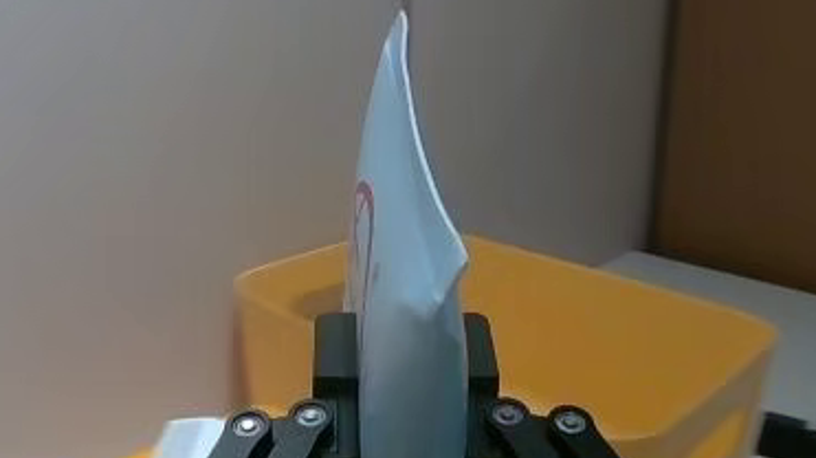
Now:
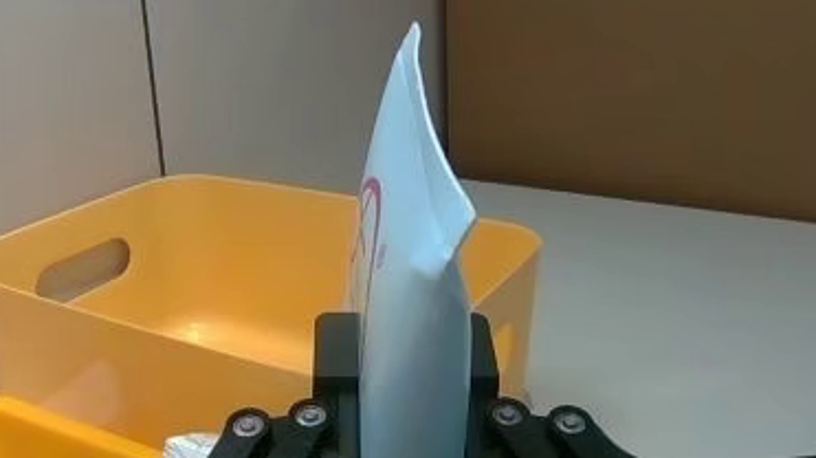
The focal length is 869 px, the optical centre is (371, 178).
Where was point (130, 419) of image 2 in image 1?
hidden
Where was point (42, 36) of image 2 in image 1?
[325, 92]
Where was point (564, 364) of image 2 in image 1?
out of view
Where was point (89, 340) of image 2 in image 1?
hidden
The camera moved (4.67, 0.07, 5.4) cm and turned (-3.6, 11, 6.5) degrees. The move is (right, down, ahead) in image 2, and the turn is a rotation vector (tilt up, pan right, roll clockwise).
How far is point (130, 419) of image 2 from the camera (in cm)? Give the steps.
Same point in image 1: hidden, so can't triangulate
Depth ≈ 43.4 cm
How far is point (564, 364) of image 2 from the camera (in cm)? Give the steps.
Same point in image 1: out of view, so can't triangulate
Depth ≈ 58.8 cm
